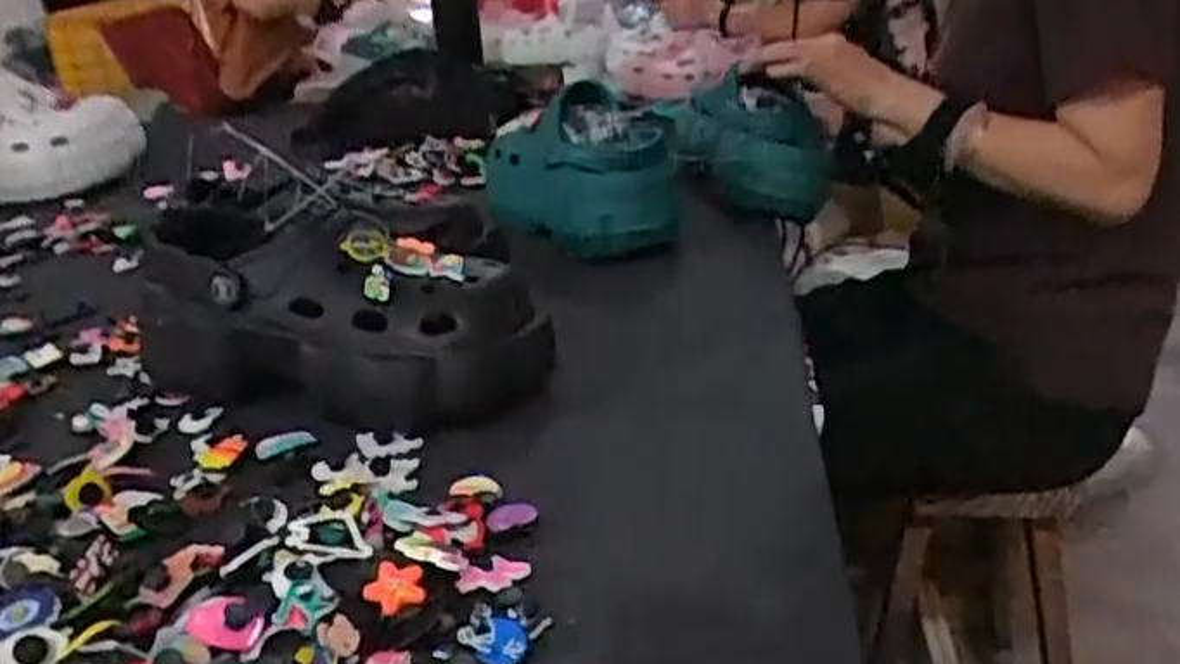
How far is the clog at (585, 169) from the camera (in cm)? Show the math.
Opposite edges: (484, 171), (677, 169)
Physical size ≈ 16.9 cm
Size in the image = sqrt((677 - 484)^2 + (171 - 169)^2) = 193 px
Focal length ≈ 990 px
Distance = focal length * physical size / size in the image = 990 * 16.9 / 193 = 86.7 cm
